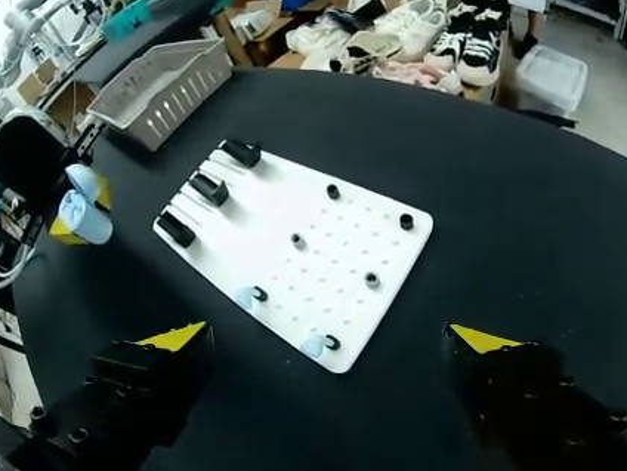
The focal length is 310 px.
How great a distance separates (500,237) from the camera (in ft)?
0.799

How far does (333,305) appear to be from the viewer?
0.838 ft

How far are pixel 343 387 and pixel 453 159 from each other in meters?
0.245

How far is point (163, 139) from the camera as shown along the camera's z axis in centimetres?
48.1

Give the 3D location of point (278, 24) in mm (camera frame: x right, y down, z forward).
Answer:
(-228, -1275, 1578)

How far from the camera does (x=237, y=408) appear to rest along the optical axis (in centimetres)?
24.0

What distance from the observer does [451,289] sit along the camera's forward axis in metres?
0.238

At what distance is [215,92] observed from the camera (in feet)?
1.686

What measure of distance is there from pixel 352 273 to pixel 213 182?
0.620 feet

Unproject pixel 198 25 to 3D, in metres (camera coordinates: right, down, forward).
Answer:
(-0.578, -1.007, 1.199)

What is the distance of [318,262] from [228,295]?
9.4 cm

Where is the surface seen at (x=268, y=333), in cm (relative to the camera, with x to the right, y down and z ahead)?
(-4.1, 8.8, 26.7)

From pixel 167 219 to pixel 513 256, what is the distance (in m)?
0.352

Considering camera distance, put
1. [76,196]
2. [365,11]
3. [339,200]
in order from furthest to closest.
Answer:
1. [365,11]
2. [339,200]
3. [76,196]

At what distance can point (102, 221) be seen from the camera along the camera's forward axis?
0.596ft

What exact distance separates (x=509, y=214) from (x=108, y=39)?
253.2cm

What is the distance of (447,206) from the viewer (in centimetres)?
27.5

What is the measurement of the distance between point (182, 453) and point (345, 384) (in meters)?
0.179

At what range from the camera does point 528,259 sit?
22.5cm

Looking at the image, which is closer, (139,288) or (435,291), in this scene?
(435,291)

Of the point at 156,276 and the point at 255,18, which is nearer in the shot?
the point at 156,276

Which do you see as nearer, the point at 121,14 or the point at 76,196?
the point at 76,196

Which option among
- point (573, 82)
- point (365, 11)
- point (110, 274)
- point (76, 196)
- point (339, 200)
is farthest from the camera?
point (573, 82)
